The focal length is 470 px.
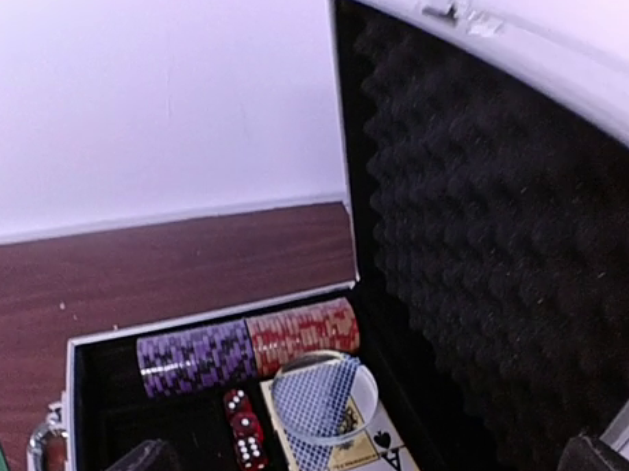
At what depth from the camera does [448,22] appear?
0.407 ft

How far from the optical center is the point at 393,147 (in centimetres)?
22.4

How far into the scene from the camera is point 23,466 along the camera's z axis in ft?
0.762

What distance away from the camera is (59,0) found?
31.4 cm

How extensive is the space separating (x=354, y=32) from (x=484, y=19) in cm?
9.7

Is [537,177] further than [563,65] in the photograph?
Yes

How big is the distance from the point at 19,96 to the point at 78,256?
15.7 centimetres

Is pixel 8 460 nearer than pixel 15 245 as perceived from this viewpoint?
Yes

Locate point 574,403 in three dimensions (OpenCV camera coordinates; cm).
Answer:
(8.7, 5.8, 13.3)

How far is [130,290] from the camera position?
36.4 centimetres

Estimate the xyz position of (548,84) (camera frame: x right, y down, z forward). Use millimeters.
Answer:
(54, -35, 94)

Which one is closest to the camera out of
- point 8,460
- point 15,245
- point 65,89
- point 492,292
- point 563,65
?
point 563,65

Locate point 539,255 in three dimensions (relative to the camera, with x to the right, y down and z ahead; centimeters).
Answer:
(7.1, 0.7, 13.6)

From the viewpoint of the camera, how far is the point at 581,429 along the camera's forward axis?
132 mm

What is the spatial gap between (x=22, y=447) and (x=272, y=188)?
0.335 m

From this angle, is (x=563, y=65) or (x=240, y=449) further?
(x=240, y=449)

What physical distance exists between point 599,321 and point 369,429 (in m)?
0.166

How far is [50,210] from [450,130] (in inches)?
16.30

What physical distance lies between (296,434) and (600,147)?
0.705 ft

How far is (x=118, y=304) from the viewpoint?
35.1cm

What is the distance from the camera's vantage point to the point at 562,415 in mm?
144

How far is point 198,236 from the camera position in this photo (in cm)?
42.5

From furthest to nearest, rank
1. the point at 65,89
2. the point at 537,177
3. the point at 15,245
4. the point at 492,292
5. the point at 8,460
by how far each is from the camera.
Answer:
the point at 15,245
the point at 65,89
the point at 8,460
the point at 492,292
the point at 537,177
